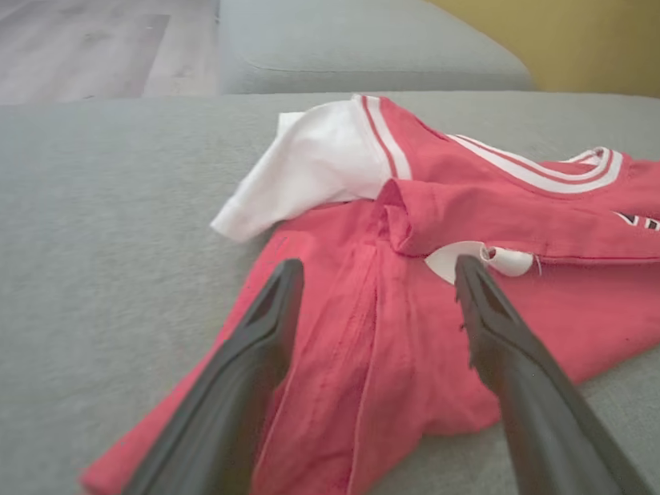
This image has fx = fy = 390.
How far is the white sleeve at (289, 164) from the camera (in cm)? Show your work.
Actual size ~ 4.6 cm
Endpoints: (278, 127), (305, 211)
Size in pixels = sqrt((305 - 278)**2 + (211 - 127)**2) = 88 px
Distance from the camera = focal length * actual size / size in pixels = 390 * 4.6 / 88 = 20.4 cm
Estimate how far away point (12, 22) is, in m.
1.68
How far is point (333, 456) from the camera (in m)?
0.14
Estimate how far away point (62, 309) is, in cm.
17.5
